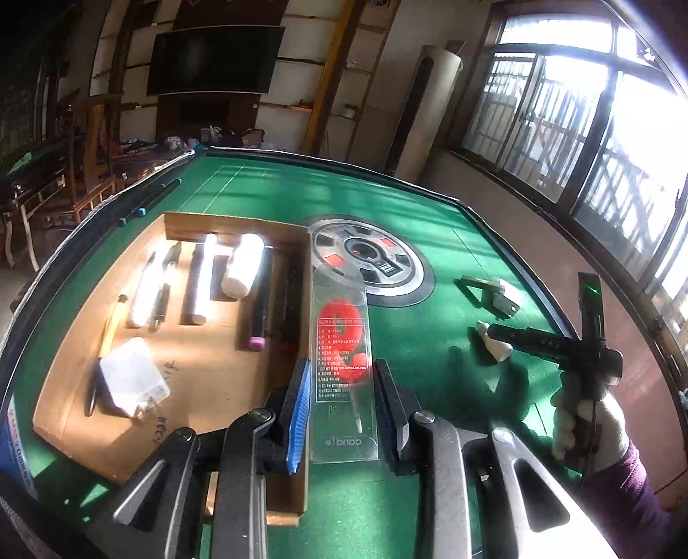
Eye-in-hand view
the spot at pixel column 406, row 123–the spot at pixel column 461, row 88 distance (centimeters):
64.6
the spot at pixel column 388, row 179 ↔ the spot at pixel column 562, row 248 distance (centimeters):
92.5
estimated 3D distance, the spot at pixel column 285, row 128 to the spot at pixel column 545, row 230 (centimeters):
223.9
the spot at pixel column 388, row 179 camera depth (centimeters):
74.5
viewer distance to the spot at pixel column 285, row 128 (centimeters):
206.7
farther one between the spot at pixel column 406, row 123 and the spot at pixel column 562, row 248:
spot at pixel column 406, row 123
